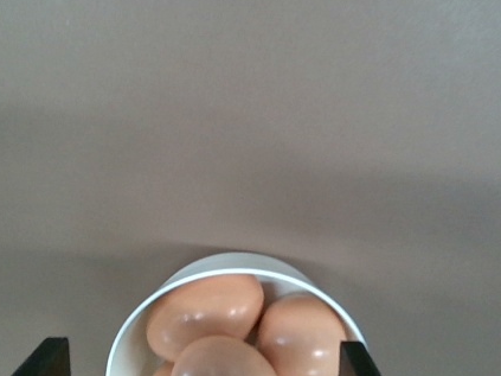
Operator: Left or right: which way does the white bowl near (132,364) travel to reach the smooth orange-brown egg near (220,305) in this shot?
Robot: right
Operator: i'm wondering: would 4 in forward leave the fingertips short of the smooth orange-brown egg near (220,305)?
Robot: No
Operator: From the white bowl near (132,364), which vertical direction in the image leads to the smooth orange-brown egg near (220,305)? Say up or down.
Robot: up
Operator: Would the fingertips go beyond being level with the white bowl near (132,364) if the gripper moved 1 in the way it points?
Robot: No
